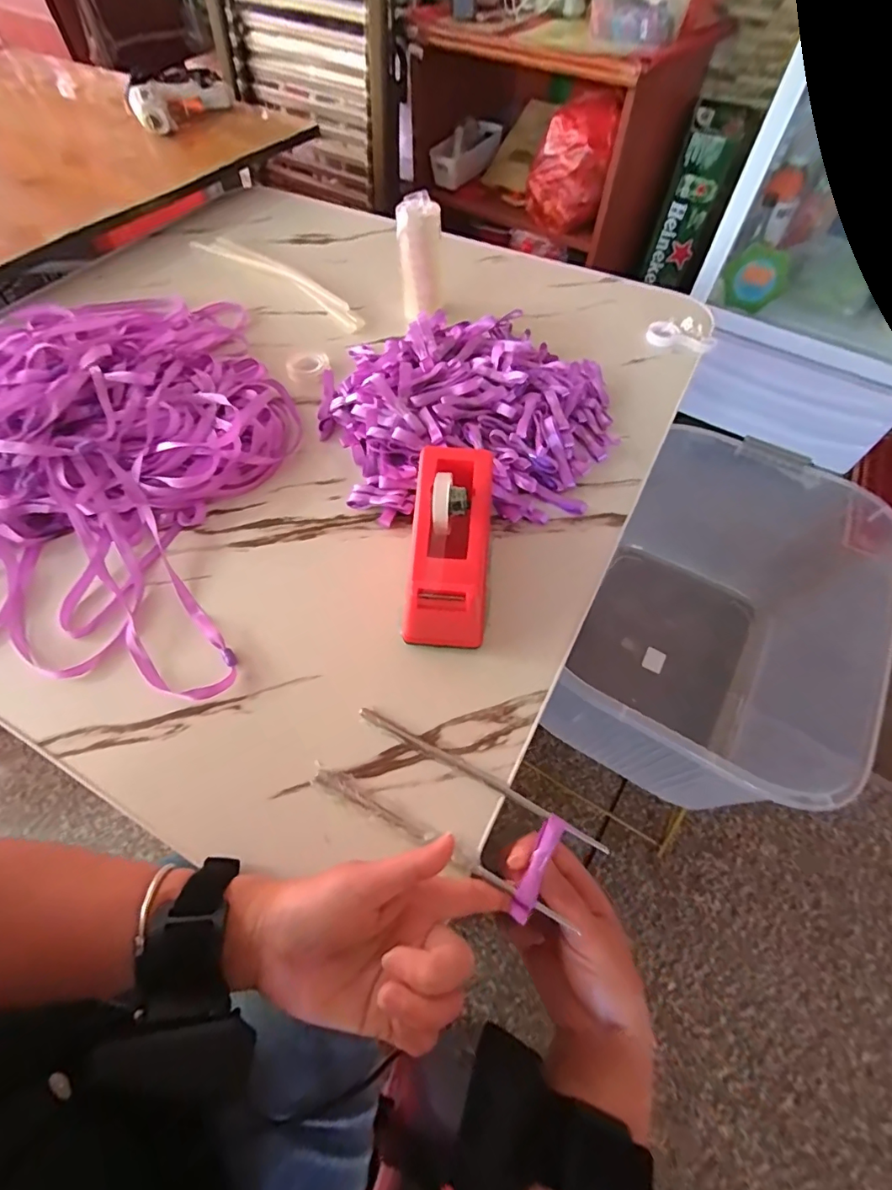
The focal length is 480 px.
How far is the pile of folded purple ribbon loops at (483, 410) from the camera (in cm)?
48.0
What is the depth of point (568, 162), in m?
1.18
